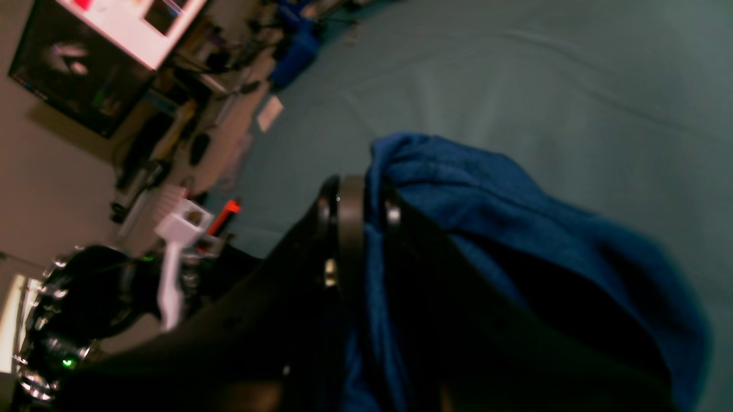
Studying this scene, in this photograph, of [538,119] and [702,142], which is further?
[538,119]

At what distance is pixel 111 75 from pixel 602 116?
103.2 centimetres

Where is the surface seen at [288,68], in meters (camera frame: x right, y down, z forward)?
(-0.164, -0.282, 0.639)

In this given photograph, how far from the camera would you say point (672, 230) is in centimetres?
16.3

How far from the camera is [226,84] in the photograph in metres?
0.94

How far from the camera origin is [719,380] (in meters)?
0.13

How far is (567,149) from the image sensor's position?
0.22 metres

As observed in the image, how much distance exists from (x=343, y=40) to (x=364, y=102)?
0.678ft

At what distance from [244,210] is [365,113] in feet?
0.86

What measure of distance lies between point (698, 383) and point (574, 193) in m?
0.11

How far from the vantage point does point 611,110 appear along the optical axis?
209 millimetres

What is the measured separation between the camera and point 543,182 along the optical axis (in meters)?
0.22

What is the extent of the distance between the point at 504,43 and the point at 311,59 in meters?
0.43

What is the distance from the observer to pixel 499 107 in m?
0.27

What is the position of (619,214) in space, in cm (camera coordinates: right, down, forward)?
(14.6, 0.4, 18.2)

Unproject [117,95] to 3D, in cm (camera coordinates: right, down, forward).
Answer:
(-65.9, -29.3, 81.7)

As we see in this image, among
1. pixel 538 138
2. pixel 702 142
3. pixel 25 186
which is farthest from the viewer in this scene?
pixel 25 186

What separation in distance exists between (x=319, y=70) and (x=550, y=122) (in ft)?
1.50

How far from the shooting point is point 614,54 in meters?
0.22

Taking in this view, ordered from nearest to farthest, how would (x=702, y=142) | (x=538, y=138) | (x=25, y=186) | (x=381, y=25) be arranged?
(x=702, y=142) → (x=538, y=138) → (x=381, y=25) → (x=25, y=186)

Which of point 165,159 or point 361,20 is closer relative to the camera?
point 361,20

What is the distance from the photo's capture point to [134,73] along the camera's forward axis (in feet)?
2.62

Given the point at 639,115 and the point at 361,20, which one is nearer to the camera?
the point at 639,115
